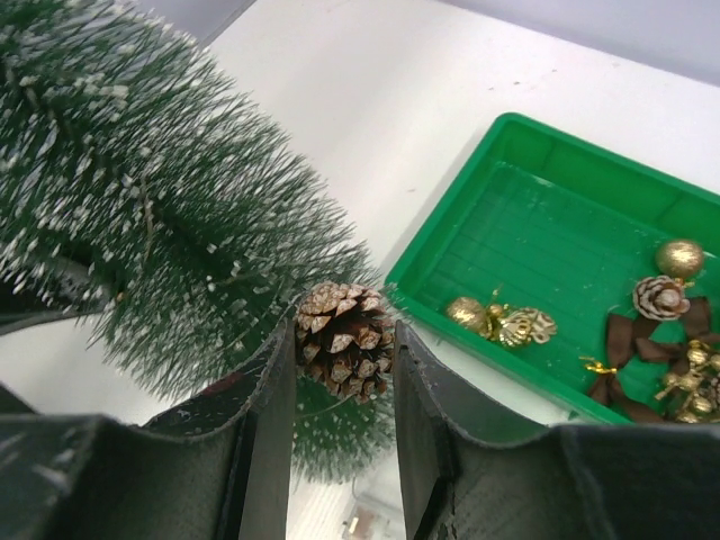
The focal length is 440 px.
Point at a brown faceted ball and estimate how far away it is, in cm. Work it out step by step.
Position in the image: (681, 258)
Opposite edges: (680, 240), (680, 278)
Size in pixels = 278 − 240 = 38 px
Real size ≈ 3.5 cm
Distance = focal length × real size / size in pixels = 440 × 3.5 / 38 = 40.5 cm
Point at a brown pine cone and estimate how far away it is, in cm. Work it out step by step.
Position in the image: (343, 326)
Opposite edges: (344, 285), (344, 396)
Size in pixels = 396 − 285 = 111 px
Real size ≈ 3.5 cm
Distance = focal length × real size / size in pixels = 440 × 3.5 / 111 = 13.9 cm
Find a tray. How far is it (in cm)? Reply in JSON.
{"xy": [551, 218], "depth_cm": 46.3}
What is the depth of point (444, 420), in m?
0.07
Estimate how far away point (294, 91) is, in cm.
56.9
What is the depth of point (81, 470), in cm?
3.3
